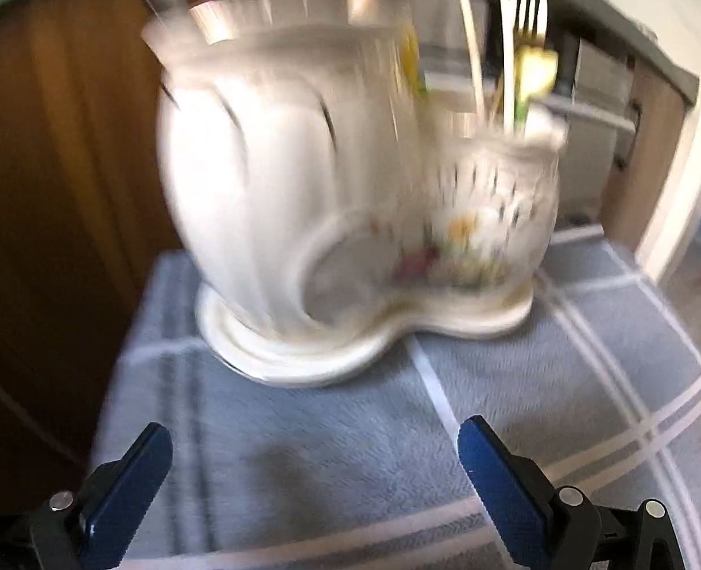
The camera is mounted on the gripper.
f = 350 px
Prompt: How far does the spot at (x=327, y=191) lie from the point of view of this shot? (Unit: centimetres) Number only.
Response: 9.3

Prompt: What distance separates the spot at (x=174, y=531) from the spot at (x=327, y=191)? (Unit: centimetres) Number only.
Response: 14.0

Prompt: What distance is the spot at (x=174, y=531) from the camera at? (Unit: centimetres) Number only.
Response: 10.4

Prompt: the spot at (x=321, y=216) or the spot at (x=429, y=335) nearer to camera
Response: spot at (x=321, y=216)

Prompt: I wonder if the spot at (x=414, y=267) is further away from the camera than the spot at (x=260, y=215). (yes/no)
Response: yes

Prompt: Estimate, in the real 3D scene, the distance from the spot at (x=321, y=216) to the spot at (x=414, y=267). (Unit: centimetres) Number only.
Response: 5.2

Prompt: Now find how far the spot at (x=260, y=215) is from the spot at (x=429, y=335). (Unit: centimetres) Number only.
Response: 12.6

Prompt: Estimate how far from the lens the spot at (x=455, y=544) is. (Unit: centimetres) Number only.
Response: 10.8

